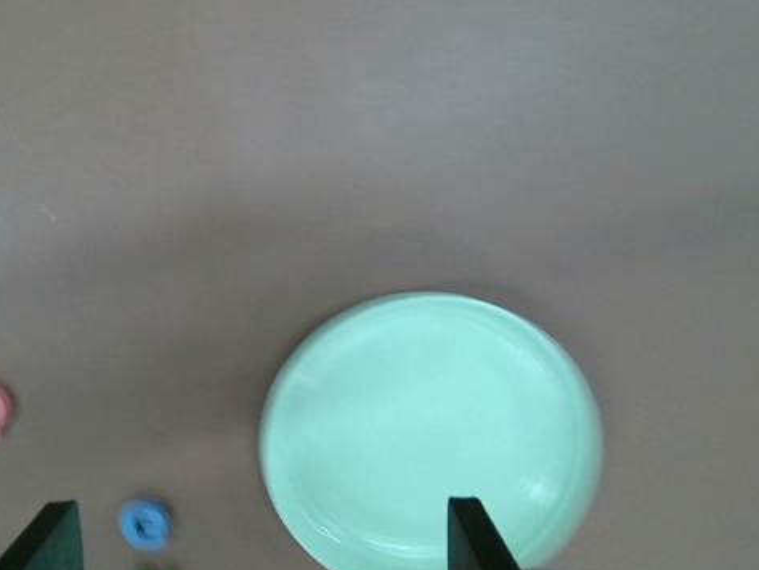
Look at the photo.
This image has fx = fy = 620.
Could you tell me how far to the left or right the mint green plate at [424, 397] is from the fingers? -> Probably 0.087m to the right.
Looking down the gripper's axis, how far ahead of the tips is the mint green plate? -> 0.222m or so.
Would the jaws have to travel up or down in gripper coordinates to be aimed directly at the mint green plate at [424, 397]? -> Shift down.
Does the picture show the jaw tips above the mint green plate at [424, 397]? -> No.
